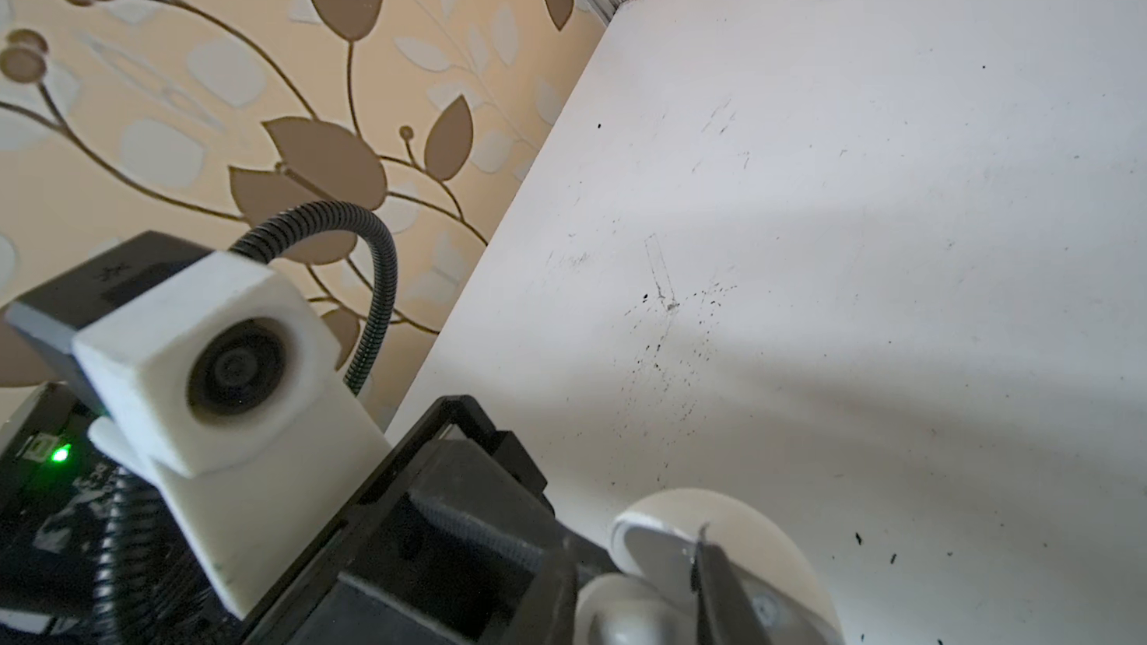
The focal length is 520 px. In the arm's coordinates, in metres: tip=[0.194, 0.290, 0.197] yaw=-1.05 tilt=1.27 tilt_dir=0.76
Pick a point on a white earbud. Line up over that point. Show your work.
White earbud: at (636, 636)
Going straight down, the gripper lands at: (665, 591)
Gap right in the image ≈ -0.006 m
Gap up in the image ≈ -0.006 m
Image right, in the arm's axes = (cos(yaw), sin(yaw)) = (cos(-1.05), sin(-1.05)) = (0.498, -0.867)
Image up, in the arm's axes = (-sin(yaw), cos(yaw)) = (0.867, 0.498)
Move = gap right × image right + gap up × image up = -0.006 × (0.498, -0.867) + (-0.006) × (0.867, 0.498) = (-0.008, 0.002) m
Target = tip + move = (0.194, 0.290) + (-0.008, 0.002) = (0.186, 0.292) m
Length of the move = √((-0.008)² + 0.002²) = 0.008 m
Lined up to begin with (within 0.02 m)? 0.008 < 0.02, so yes
